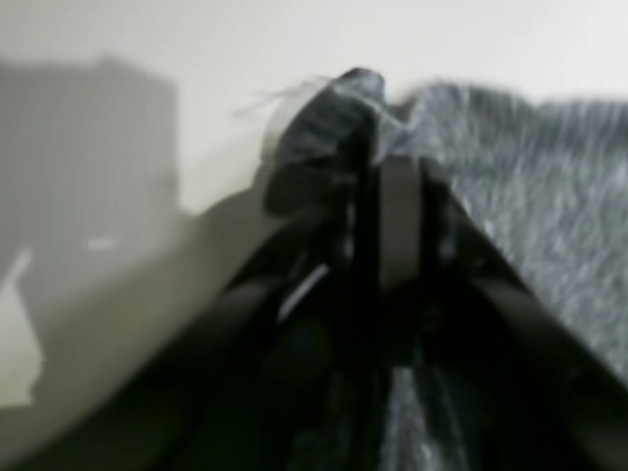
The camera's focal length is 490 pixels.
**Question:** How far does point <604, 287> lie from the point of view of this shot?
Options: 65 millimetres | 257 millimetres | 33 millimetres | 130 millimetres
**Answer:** 130 millimetres

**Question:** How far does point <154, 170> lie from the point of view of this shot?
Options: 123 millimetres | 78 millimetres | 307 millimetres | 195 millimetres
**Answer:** 123 millimetres

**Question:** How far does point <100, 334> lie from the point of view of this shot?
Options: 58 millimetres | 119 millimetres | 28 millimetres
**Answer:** 119 millimetres

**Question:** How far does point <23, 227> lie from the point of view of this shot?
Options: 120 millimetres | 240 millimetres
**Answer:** 120 millimetres

